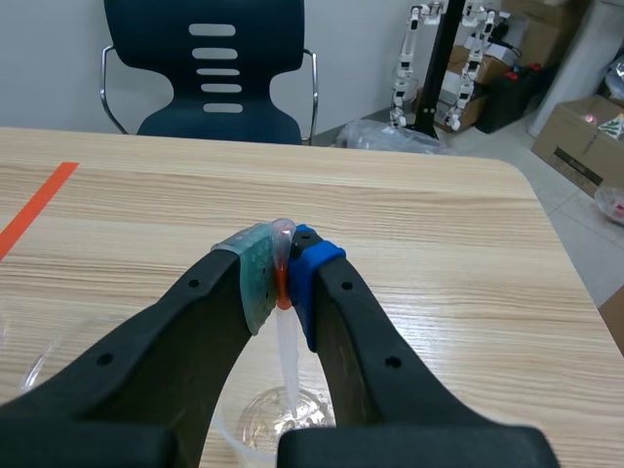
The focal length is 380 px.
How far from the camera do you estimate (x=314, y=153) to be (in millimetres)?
458

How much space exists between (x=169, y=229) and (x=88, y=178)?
0.129 m

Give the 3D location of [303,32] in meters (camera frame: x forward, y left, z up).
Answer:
(0.874, 0.033, 0.460)

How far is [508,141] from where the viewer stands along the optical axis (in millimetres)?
1799

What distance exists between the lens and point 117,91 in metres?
1.060

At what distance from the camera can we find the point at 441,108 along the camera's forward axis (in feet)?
5.905

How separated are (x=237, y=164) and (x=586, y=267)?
4.388ft

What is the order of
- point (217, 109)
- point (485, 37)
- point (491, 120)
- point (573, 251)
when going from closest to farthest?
point (217, 109) < point (573, 251) < point (485, 37) < point (491, 120)

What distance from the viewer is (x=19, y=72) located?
3.013 ft

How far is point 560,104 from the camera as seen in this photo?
1.594 metres

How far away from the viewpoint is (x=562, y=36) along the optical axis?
67.72 inches

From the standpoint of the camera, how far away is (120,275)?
32.8 cm

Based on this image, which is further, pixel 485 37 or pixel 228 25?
pixel 485 37

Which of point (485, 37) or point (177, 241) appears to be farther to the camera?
point (485, 37)

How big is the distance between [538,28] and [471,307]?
1953 millimetres

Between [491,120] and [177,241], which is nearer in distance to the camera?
[177,241]

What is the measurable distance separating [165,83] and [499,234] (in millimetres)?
1058

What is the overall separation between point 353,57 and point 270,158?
1243 millimetres

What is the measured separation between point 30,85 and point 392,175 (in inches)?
39.35

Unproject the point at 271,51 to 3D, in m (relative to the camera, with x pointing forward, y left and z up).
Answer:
(0.922, 0.113, 0.439)

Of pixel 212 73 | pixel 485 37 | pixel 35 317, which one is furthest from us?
pixel 485 37

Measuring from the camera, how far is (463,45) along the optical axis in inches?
69.08

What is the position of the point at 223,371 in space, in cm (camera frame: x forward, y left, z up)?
(9.9, 2.5, -3.7)
